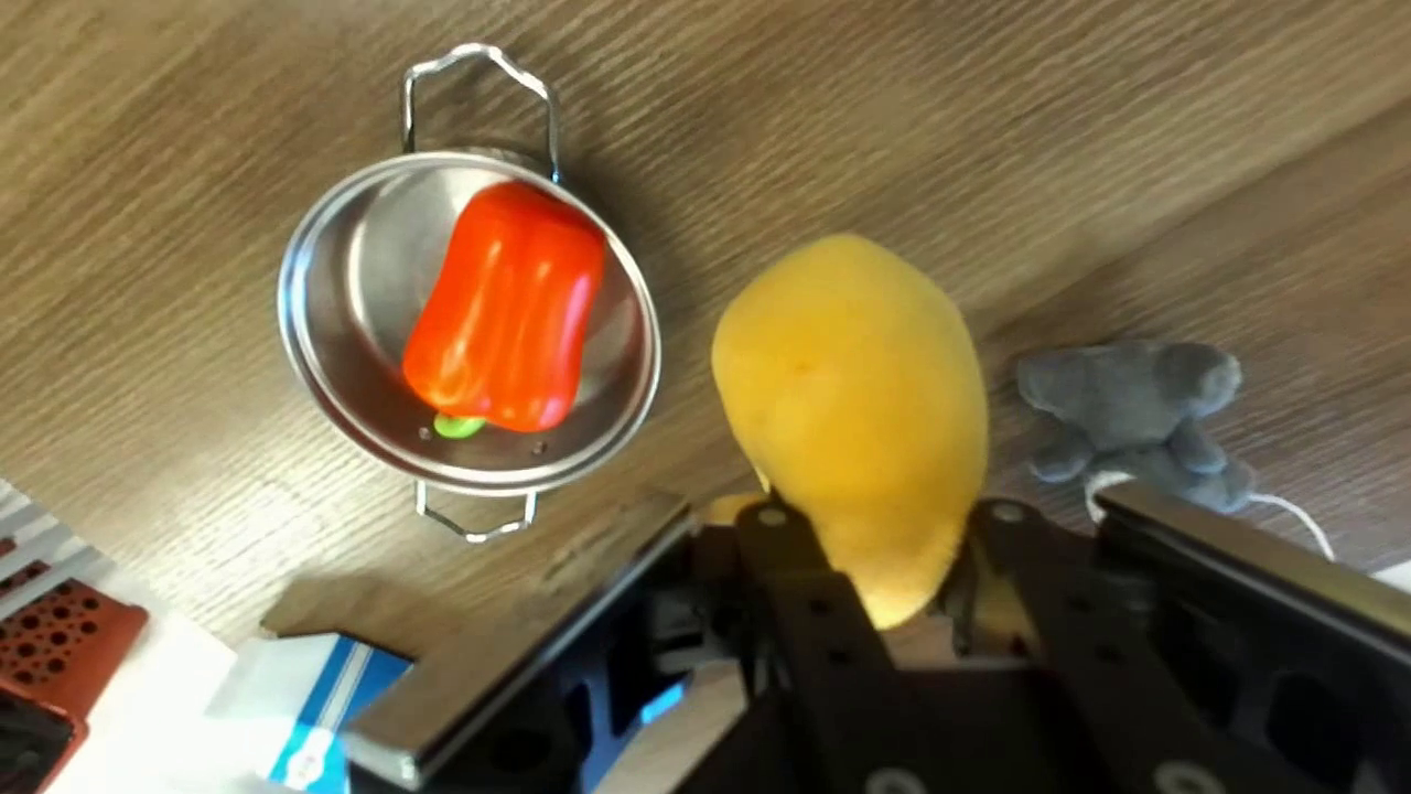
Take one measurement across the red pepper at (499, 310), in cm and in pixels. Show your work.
Actual span: about 3.9 cm
Edges: (430, 295), (586, 331)
Apparent span = sqrt((586 - 430)^2 + (331 - 295)^2) = 160 px
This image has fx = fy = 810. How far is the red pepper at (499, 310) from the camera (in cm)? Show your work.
Depth = focal length * actual span / apparent span = 810 * 3.9 / 160 = 19.7 cm
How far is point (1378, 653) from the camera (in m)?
0.093
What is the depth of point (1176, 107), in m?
0.202
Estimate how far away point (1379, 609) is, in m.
0.098
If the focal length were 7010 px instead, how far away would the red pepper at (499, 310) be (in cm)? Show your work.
Depth = focal length * actual span / apparent span = 7010 * 3.9 / 160 = 170.9 cm
